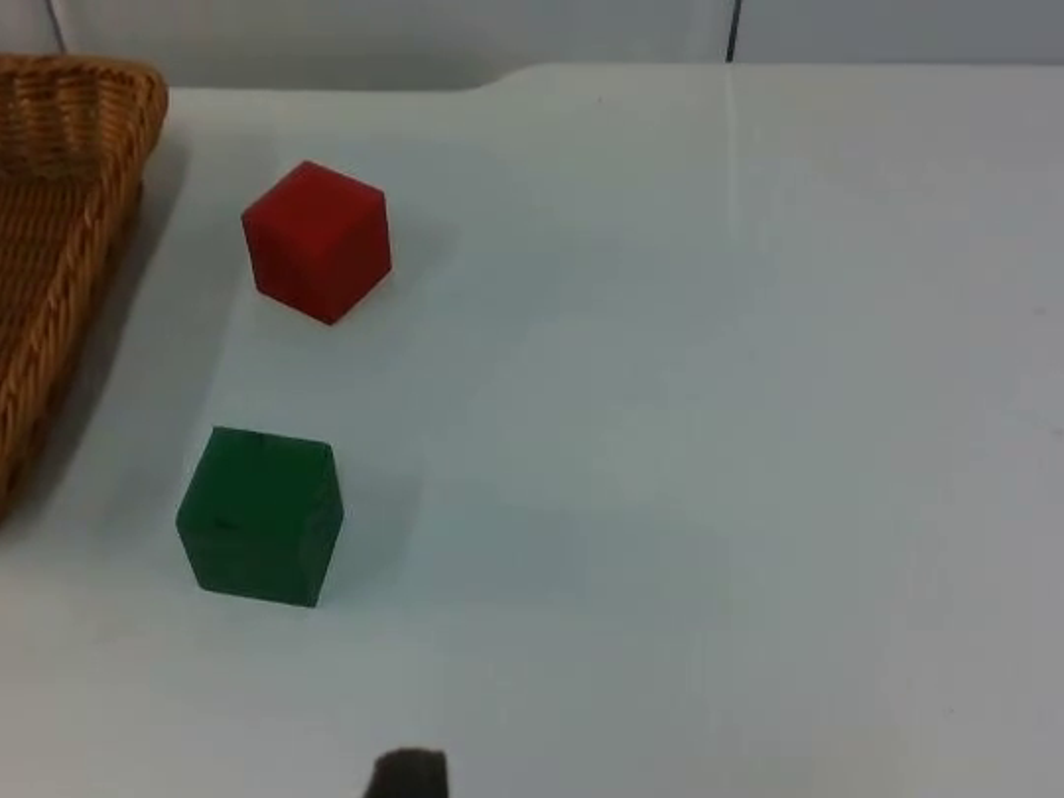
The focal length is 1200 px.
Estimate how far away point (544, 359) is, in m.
0.562
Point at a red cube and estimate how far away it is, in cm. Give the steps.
Location: (318, 237)
Opposite edges: (248, 207), (387, 273)
Span in pixels = sqrt((387 - 248)^2 + (273 - 207)^2) = 154 px
Actual span: about 7.5 cm
Depth = focal length * actual span / span in pixels = 1200 * 7.5 / 154 = 58.4 cm
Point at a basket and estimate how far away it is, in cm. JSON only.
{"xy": [101, 276], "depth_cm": 56.2}
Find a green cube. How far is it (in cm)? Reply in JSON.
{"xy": [261, 513], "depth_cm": 45.4}
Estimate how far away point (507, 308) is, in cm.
58.5
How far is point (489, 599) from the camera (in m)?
0.482
